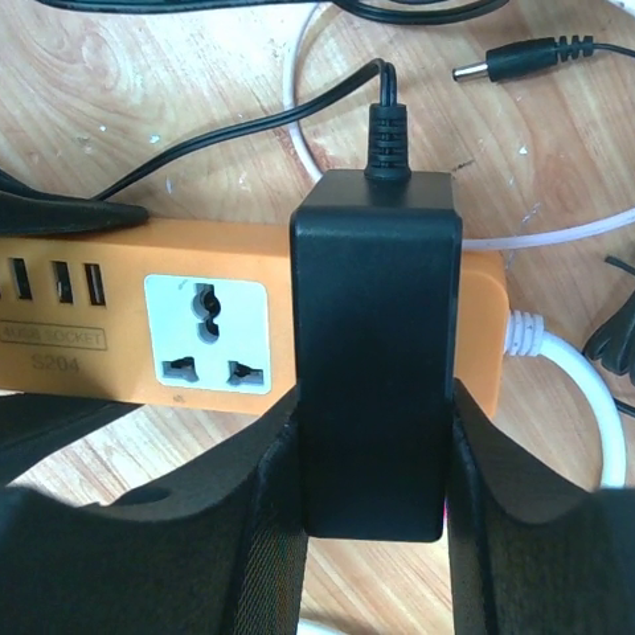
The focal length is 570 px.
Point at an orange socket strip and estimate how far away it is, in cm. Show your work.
Pixel: (48, 300)
Edges: (111, 398), (118, 230)
Span in the image = sqrt((118 - 111)^2 + (398 - 230)^2) = 168 px
True span ≈ 4.9 cm
Depth = focal length * true span / span in the image = 570 * 4.9 / 168 = 16.6 cm
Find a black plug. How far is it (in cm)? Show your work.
Pixel: (531, 56)
Edges: (453, 79), (592, 37)
Span in the image = sqrt((592 - 453)^2 + (79 - 37)^2) = 145 px
True span ≈ 3.6 cm
Depth = focal length * true span / span in the image = 570 * 3.6 / 145 = 14.2 cm
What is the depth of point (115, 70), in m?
0.162
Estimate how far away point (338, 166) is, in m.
0.166
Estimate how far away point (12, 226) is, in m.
0.131
